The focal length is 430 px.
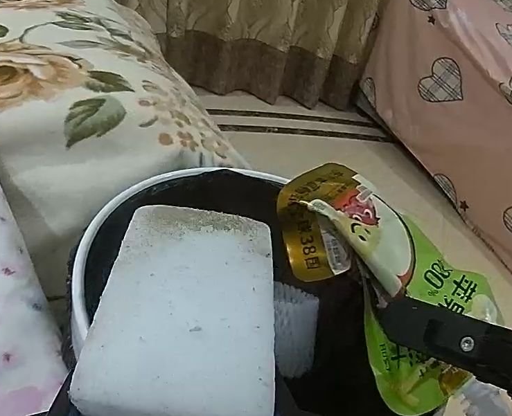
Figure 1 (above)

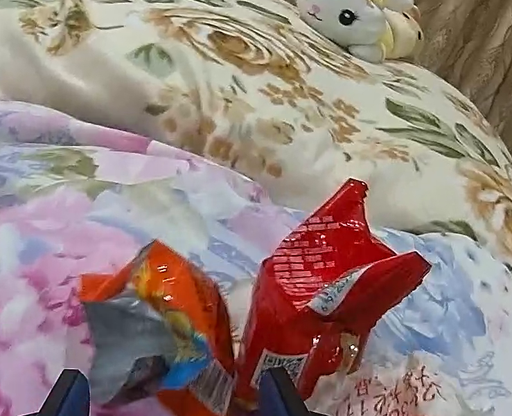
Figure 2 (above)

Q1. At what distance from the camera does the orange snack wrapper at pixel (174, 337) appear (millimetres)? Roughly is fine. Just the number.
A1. 108

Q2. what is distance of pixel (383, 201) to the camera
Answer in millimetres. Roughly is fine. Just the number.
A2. 353

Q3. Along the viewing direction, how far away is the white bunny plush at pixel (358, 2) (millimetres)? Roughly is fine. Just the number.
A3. 597

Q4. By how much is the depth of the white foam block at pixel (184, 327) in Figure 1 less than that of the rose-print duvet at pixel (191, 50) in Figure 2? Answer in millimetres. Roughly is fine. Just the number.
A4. 260

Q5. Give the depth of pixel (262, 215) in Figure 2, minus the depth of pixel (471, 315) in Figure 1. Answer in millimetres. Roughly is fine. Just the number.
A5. 71

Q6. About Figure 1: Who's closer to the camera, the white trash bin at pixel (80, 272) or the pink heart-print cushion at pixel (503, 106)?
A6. white trash bin

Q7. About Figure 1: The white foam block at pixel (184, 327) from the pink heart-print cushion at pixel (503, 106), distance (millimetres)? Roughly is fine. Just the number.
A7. 1517

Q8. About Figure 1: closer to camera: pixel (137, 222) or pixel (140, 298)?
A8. pixel (140, 298)

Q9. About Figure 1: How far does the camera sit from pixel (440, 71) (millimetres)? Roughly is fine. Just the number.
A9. 1483

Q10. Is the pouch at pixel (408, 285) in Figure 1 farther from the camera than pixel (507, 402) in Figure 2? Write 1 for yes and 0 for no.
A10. 0

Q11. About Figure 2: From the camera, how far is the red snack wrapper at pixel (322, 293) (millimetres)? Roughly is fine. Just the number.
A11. 127

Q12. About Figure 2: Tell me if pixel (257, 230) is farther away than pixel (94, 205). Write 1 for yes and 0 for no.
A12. 1

